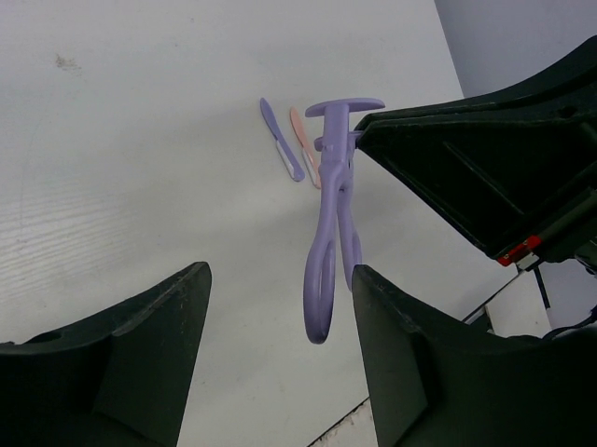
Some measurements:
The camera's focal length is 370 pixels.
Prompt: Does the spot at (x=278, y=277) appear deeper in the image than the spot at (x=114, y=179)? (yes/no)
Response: Yes.

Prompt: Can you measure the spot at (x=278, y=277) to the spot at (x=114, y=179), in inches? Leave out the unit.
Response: 7.5

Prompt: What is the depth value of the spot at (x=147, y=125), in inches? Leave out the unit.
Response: 13.7

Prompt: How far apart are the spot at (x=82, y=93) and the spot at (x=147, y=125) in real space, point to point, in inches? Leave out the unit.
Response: 2.3

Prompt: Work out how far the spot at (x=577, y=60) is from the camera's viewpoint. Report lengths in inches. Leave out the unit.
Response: 6.2

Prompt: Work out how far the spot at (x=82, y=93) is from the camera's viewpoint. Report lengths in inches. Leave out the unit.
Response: 12.6

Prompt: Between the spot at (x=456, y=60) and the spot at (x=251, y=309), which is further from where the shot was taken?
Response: spot at (x=456, y=60)

